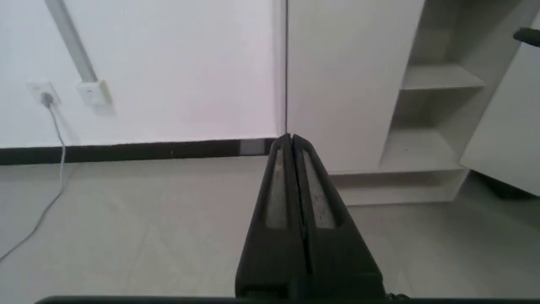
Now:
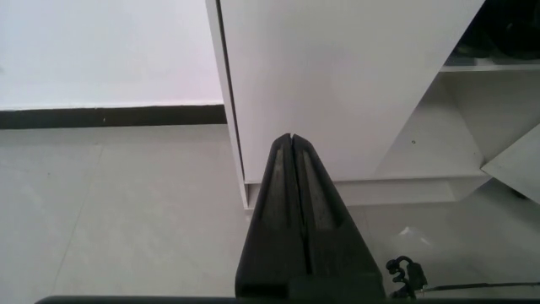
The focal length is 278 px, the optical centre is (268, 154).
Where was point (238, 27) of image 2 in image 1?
[297, 57]
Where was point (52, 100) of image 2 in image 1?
[139, 136]
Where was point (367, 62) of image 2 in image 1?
[364, 77]
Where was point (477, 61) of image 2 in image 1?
[431, 83]
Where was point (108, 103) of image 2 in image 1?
[178, 138]
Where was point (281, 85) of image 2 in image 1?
[317, 93]
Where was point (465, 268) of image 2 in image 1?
[465, 245]
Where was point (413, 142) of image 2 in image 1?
[406, 149]
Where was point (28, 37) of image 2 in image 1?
[139, 90]
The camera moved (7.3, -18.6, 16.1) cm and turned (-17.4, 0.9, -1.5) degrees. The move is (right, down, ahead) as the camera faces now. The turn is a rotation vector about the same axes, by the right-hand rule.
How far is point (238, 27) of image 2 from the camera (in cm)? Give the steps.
In image 1: (297, 57)
Lens distortion: small
With the camera's turn undone = (297, 57) rotated by (17.4, -0.9, 1.5) degrees = (301, -51)
Parallax in y = -51 - 27 = -78 px
Pixels from centre = -51 - 154 = -205 px
Depth = (focal length × move down - pixels from centre × move ahead) / parallax = (278 × (-18.6) - (-205) × 16.1) / (-78) = (-5170.8 - (-3300.5)) / (-78) = -1870.3 / (-78) = 24.0 cm
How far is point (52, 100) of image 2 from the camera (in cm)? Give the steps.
In image 1: (139, 136)
Lens distortion: small
With the camera's turn undone = (139, 136) rotated by (17.4, -0.9, 1.5) degrees = (126, 42)
Parallax in x = 126 - 52 = 74 px
Pixels from centre = 126 - 268 = -142 px
Depth = (focal length × move right - pixels from centre × move ahead) / parallax = (278 × 7.3 - (-142) × 16.1) / 74 = (2029.4 - (-2286.2)) / 74 = 4315.6 / 74 = 58.3 cm
